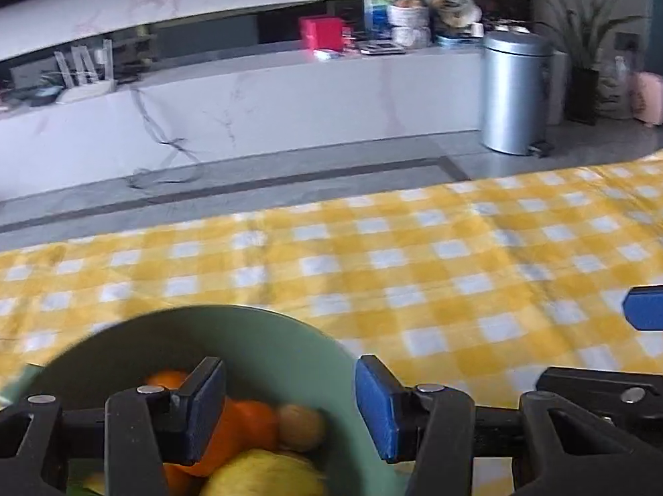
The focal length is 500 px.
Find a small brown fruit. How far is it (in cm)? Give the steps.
Location: (302, 426)
Edges: (277, 428), (326, 428)
Apparent span = 326 − 277 = 49 px
Actual span ≈ 2.7 cm
Distance from the camera = focal length × actual span / apparent span = 500 × 2.7 / 49 = 27.6 cm
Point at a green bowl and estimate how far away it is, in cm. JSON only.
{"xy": [261, 331], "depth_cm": 28.2}
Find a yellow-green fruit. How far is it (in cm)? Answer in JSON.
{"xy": [267, 478], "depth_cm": 20.9}
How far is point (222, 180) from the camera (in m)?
1.566
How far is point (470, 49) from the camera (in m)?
1.629
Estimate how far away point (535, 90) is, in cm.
142.8
